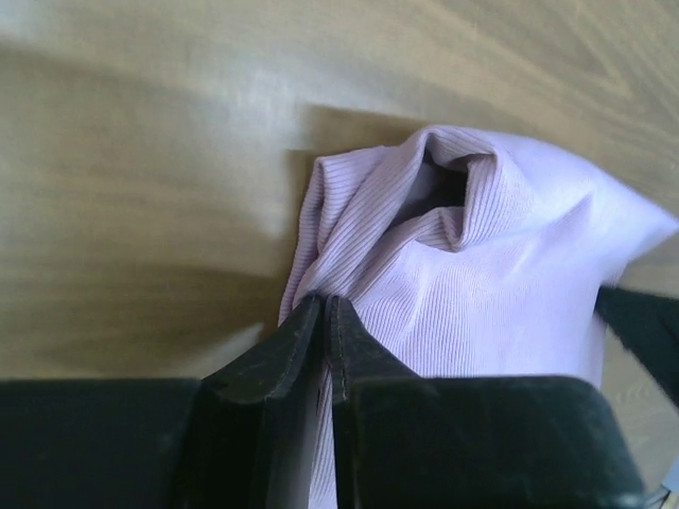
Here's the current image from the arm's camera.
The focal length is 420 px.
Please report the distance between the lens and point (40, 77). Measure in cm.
about 9.5 cm
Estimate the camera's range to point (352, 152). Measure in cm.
about 14.2 cm
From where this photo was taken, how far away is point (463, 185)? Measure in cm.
about 16.3 cm
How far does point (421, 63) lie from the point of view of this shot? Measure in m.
about 0.145 m
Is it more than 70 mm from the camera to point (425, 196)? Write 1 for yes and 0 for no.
1
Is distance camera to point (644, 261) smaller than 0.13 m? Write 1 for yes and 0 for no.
0
